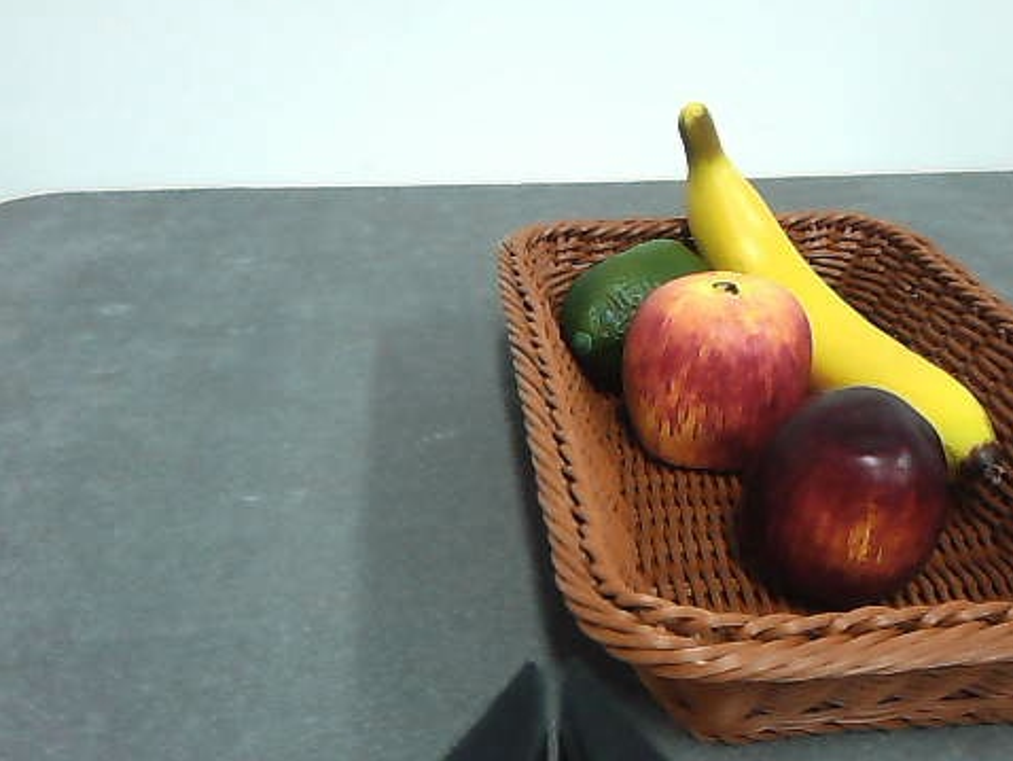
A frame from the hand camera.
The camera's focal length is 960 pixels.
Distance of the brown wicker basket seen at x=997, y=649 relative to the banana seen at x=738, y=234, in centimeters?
24.0 cm
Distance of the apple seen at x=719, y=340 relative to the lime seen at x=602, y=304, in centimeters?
7.9 cm
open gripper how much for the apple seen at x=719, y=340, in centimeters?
6.6 cm
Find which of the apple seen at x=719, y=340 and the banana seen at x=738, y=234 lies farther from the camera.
the banana
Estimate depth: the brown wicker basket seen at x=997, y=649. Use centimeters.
22.1 cm
